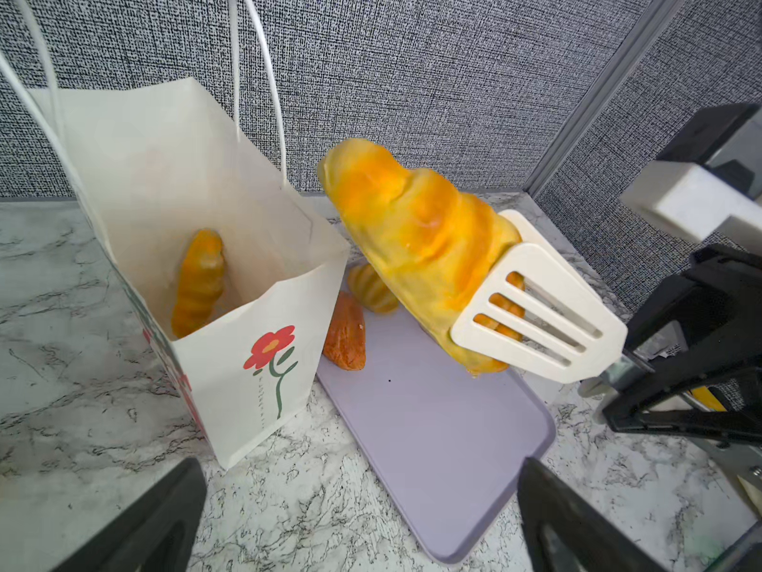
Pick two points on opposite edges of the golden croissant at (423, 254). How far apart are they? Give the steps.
Physical size ≈ 5.5 cm
Opposite edges: (388, 286), (482, 201)
Size in the image = sqrt((482 - 388)^2 + (286 - 201)^2) = 127 px
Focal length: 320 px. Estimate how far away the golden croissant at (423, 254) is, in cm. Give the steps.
Depth = focal length * physical size / size in the image = 320 * 5.5 / 127 = 13.9 cm
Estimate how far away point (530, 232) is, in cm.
16.3
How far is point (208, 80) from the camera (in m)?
0.48
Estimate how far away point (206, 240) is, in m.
0.36
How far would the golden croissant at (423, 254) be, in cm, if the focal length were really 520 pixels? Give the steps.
Depth = focal length * physical size / size in the image = 520 * 5.5 / 127 = 22.5 cm
